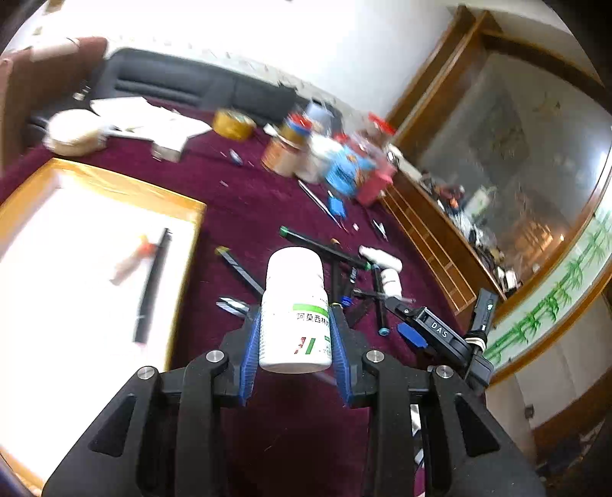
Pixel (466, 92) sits 41.8 inches from the camera.
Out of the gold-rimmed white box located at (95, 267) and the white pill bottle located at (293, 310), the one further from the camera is the gold-rimmed white box.
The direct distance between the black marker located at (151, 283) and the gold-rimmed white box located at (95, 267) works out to 2.6 inches.
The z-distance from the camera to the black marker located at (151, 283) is 7.3 inches.
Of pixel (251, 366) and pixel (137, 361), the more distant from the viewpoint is pixel (137, 361).
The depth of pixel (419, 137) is 53.3 inches.
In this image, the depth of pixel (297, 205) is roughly 17.9 inches.
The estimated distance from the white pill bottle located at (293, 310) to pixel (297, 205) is 14.6 inches.
